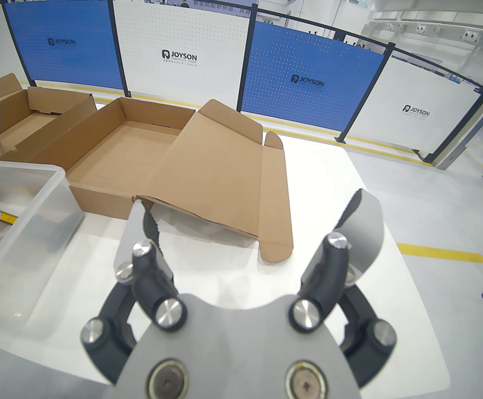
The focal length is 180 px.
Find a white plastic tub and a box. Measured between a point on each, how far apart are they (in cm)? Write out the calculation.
White plastic tub: at (49, 223), depth ~ 21.8 cm
Box: at (213, 170), depth ~ 35.8 cm
Difference across the image ~ 21.3 cm
Depth difference = 35.8 - 21.8 = 14.0 cm
Total distance = sqrt(difference across the image**2 + depth difference**2) = sqrt(21.3**2 + 14.0**2) = 25.5 cm
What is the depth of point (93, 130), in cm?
40.3
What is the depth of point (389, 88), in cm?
196.6
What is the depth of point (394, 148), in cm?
253.5
